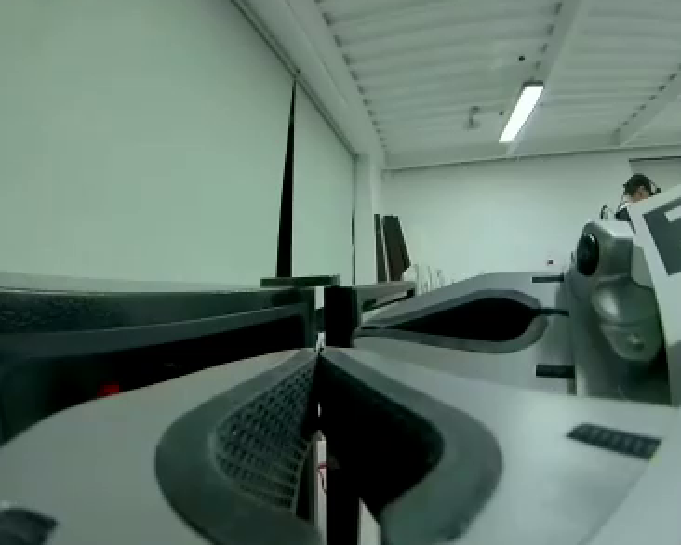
Q: Which sits further from the lens, the point at (376, 4) or the point at (354, 177)? Reply in plain English.
A: I'd go with the point at (354, 177).
Q: Could you check which is nearer to the camera, the point at (227, 79) or the point at (440, 201)? Reply in plain English.
A: That would be the point at (227, 79).
Q: Is the point at (434, 203) farther from the camera than the point at (516, 300), or is it the other way around? Reply in plain English.
A: That would be the point at (434, 203).
